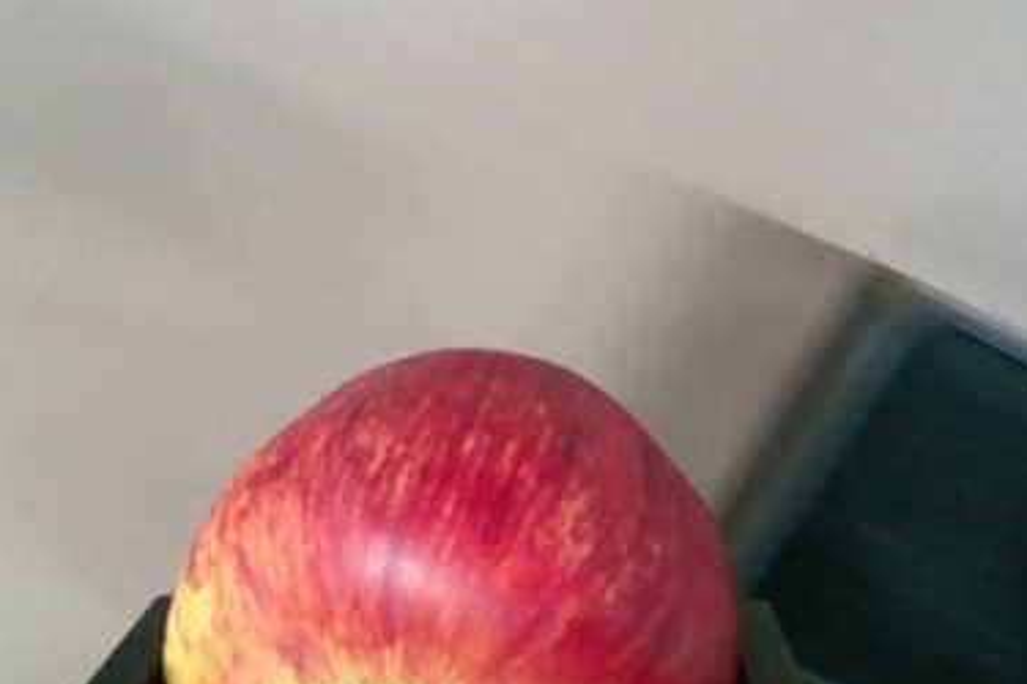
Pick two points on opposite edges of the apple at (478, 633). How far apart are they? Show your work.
Actual size ≈ 6.9 cm
Endpoints: (168, 633), (735, 633)
Apparent size = 735 − 168 = 567 px
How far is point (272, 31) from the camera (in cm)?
41.2
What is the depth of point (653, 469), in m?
0.13
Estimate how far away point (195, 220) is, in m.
0.43
